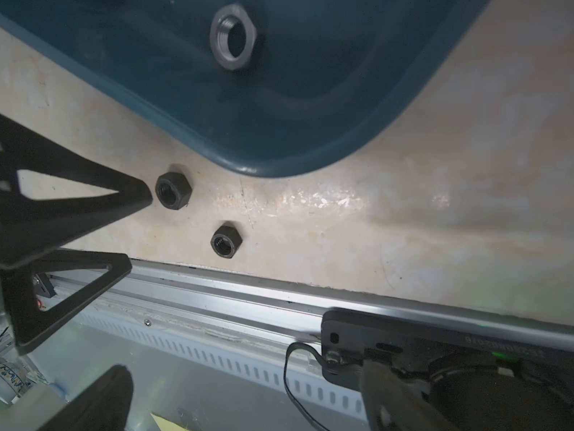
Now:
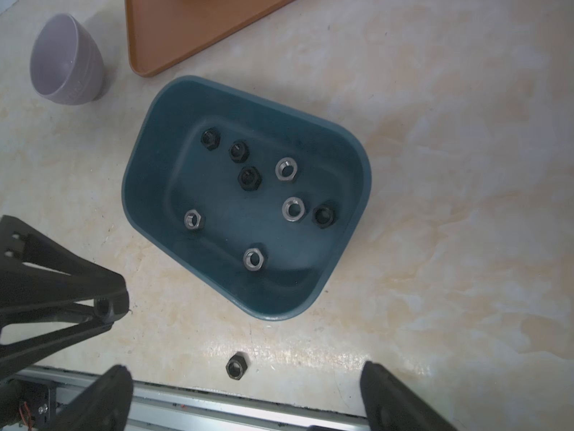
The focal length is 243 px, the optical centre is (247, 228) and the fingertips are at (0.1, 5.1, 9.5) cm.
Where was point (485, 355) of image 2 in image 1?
out of view
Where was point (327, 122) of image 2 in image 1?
out of view
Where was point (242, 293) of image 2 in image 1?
[219, 127]
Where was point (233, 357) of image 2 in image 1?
[220, 229]
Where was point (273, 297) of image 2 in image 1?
[278, 126]
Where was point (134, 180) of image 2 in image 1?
out of view
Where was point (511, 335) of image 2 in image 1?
out of view
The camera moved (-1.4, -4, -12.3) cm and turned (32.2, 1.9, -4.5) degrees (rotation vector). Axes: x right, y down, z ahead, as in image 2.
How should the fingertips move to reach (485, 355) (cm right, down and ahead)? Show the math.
Same point in image 1: out of view, so can't triangulate
Depth ~ 19.9 cm
Right of the camera ~ 19.6 cm
Down from the camera ~ 9.6 cm
From the fingertips = (right, down, depth) - fingertips = (19.6, 9.6, 19.9) - (0.1, 5.1, 9.5) = (19.5, 4.5, 10.4) cm
If I closed now, would that point be between the fingertips? no
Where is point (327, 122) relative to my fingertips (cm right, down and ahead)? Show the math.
Same point in image 1: out of view, so can't triangulate
Depth ~ 19.3 cm
Right of the camera ~ 6.4 cm
Down from the camera ~ -7.9 cm
From the fingertips = (right, down, depth) - fingertips = (6.4, -7.9, 19.3) - (0.1, 5.1, 9.5) = (6.3, -13.0, 9.8) cm
If I closed now, would that point be between the fingertips? no
